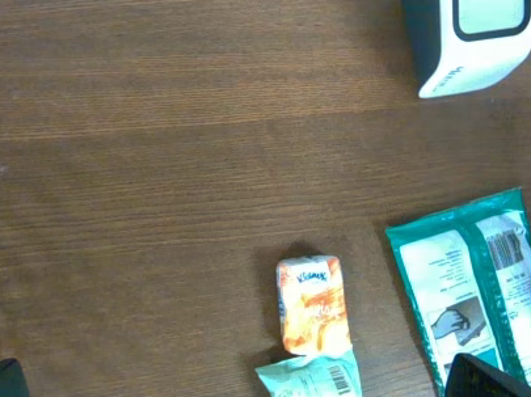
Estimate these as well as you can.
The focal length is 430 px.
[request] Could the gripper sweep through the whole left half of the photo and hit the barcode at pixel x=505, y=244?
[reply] no
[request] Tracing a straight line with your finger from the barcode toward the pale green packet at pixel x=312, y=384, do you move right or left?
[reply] left
